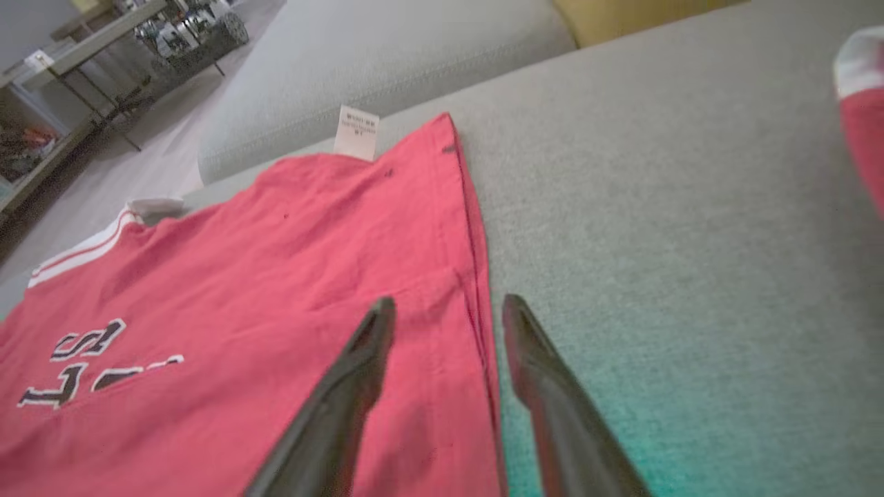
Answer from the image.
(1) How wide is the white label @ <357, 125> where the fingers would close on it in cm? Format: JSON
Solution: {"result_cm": 2.6}
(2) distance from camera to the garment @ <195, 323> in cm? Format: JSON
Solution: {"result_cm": 18.2}
